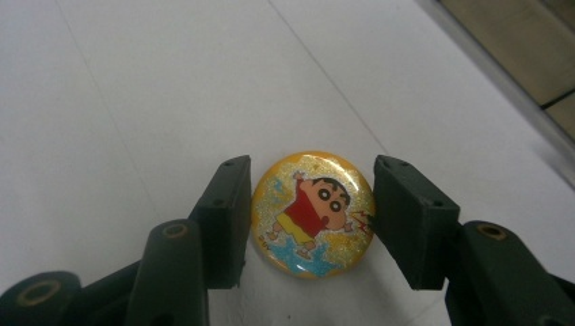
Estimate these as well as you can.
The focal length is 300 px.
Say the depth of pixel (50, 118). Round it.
I'd say 13 cm.

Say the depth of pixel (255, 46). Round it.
I'd say 14 cm.

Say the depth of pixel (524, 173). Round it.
I'd say 12 cm.

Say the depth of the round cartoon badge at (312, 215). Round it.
I'd say 8 cm.

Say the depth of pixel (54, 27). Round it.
I'd say 14 cm.

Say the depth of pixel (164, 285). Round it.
I'd say 5 cm.

